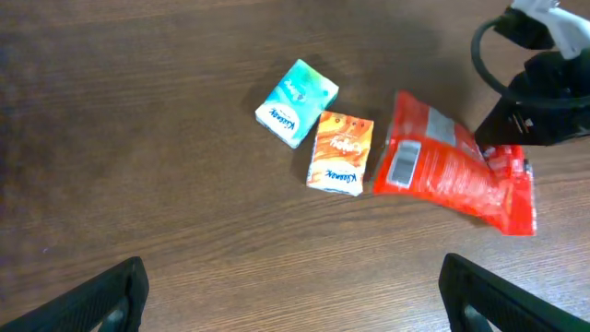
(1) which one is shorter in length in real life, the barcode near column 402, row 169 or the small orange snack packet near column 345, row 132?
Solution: the barcode
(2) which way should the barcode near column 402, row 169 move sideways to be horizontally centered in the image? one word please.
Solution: left
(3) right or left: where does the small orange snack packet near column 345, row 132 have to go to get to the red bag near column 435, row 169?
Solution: right
